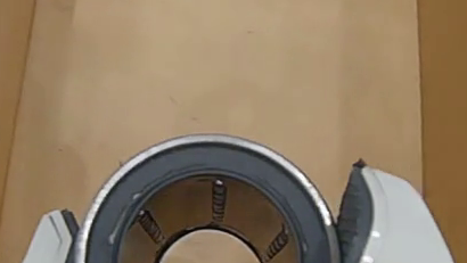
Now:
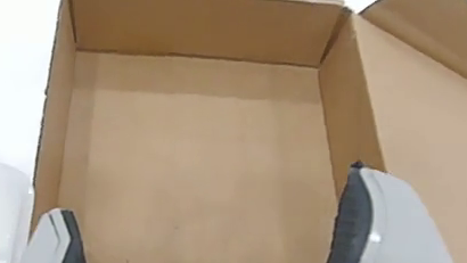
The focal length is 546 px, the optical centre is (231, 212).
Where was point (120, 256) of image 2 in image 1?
[109, 148]
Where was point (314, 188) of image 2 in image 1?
[391, 77]
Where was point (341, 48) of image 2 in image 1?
out of view
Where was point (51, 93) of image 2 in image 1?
out of view
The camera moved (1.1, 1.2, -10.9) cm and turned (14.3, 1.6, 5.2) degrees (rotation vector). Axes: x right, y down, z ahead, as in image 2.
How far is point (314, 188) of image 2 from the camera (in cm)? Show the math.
In image 1: (391, 77)
Lens distortion: small
Corrected for the turn = (391, 77) rotated by (-14.3, -1.6, -5.2) degrees = (363, 204)
Shift in x = 363 - 314 = 49 px
Pixels from centre = 363 - 231 = 132 px
Depth = (focal length * move right - pixels from centre * move ahead) / shift = (546 * 1.1 - 132 * (-10.9)) / 49 = (600.6 - (-1438.8)) / 49 = 2039.4 / 49 = 41.6 cm
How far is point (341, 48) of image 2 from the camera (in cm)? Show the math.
In image 1: out of view, so can't triangulate
Depth by eye ~ 42.6 cm
